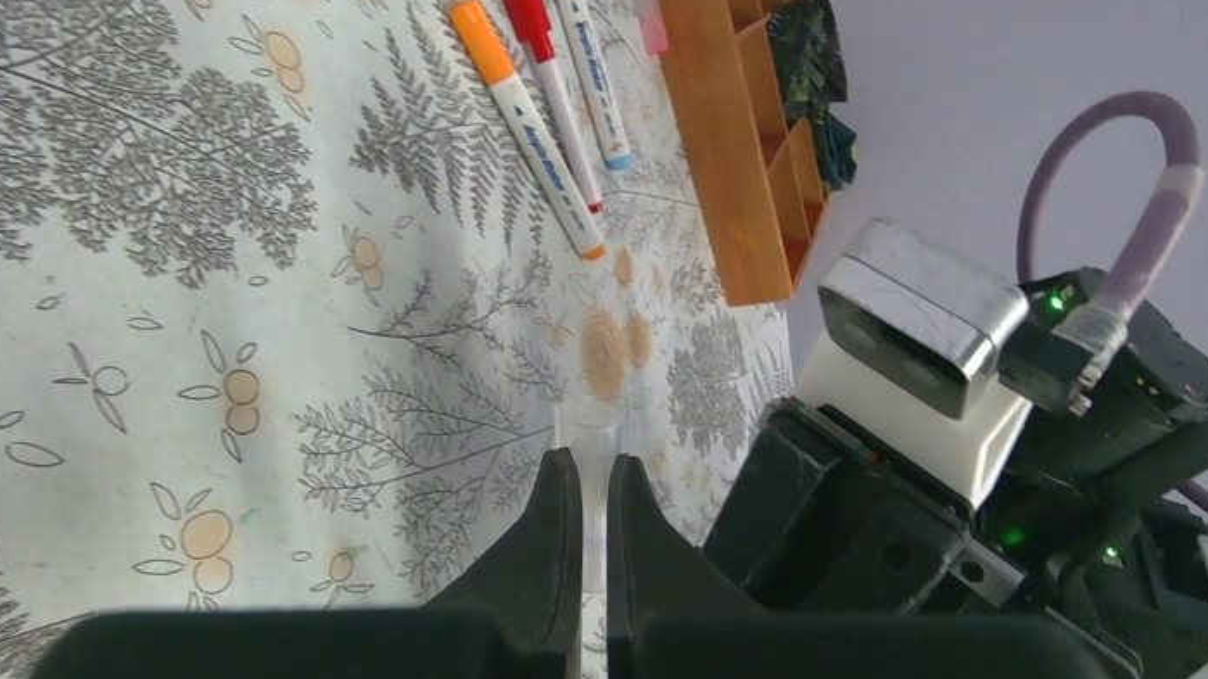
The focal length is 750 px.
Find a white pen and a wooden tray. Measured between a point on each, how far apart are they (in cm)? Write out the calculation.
White pen: at (470, 14), depth ≈ 27.4 cm
Wooden tray: at (754, 164), depth ≈ 47.6 cm
Gap across the image ≈ 14.3 cm
Depth gap = 47.6 - 27.4 = 20.2 cm
Total distance = sqrt(gap across the image^2 + depth gap^2) = sqrt(14.3^2 + 20.2^2) = 24.7 cm
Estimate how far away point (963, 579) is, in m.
0.19
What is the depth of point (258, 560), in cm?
18.6
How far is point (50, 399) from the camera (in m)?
0.15
